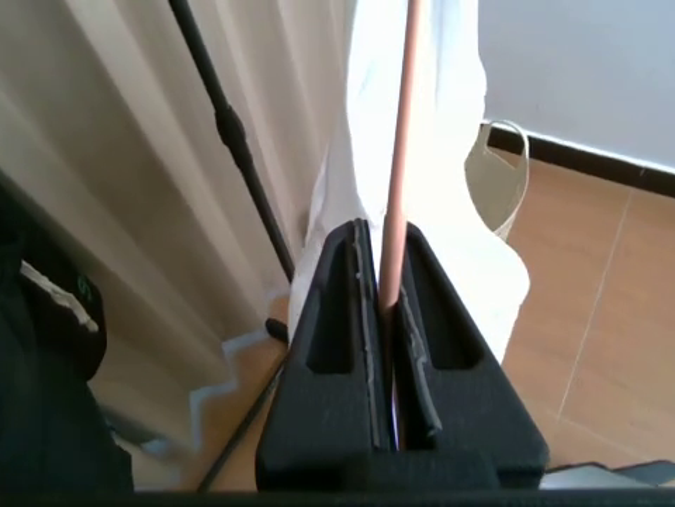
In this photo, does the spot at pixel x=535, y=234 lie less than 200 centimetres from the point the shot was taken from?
Yes.
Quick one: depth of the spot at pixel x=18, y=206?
Close to 60.8 centimetres.
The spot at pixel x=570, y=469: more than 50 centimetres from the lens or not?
Yes.
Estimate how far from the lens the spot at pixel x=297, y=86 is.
It's roughly 104.4 centimetres from the lens.
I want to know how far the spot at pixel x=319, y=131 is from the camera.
I'd say 120.0 centimetres.
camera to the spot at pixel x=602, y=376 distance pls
About 115.5 centimetres.
